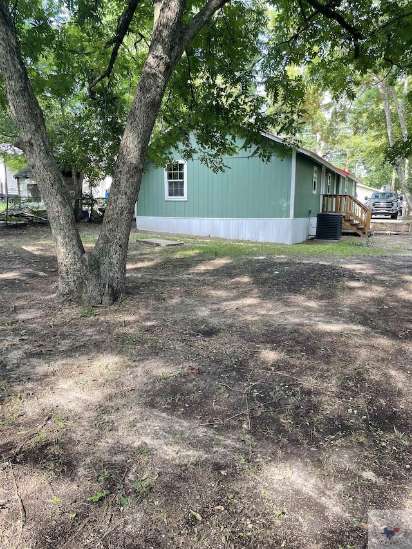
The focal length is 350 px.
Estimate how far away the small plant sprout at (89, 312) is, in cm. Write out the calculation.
Edge pixels: (81, 312), (98, 312)
Actual size ≈ 21.5 cm
Apparent size = 98 - 81 = 17 px
Distance = focal length × actual size / apparent size = 350 × 21.5 / 17 = 442.6 cm
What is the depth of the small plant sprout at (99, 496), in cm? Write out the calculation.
Edge pixels: (89, 501), (108, 491)
Actual size ≈ 10.7 cm
Apparent size = √((108 - 89)² + (501 - 491)²) = 21 px
Distance = focal length × actual size / apparent size = 350 × 10.7 / 21 = 178.3 cm
